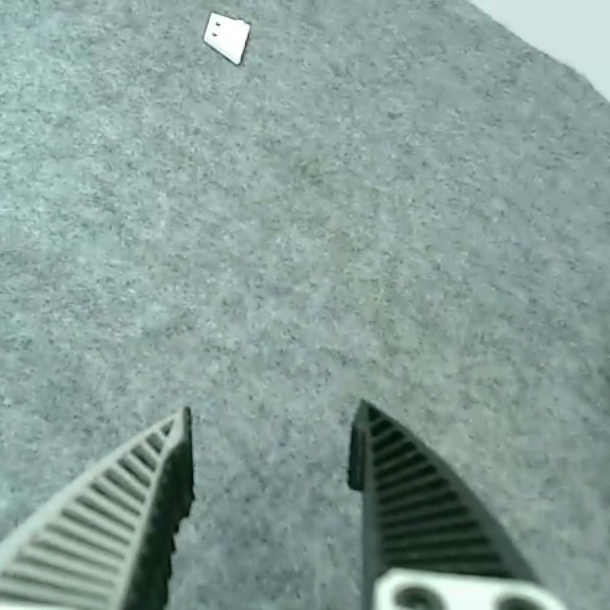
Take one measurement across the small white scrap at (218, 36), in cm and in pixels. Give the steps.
Real size: about 2.1 cm
Opposite edges: (203, 32), (246, 44)
Size in pixels = sqrt((246 - 203)^2 + (44 - 32)^2) = 45 px
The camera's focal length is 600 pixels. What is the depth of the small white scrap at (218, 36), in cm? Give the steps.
Depth = focal length * real size / size in pixels = 600 * 2.1 / 45 = 28.0 cm
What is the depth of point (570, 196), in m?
0.304
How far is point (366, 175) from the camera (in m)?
0.275
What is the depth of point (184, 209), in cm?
24.0
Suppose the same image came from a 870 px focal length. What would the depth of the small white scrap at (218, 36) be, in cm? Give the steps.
Depth = focal length * real size / size in pixels = 870 * 2.1 / 45 = 40.6 cm
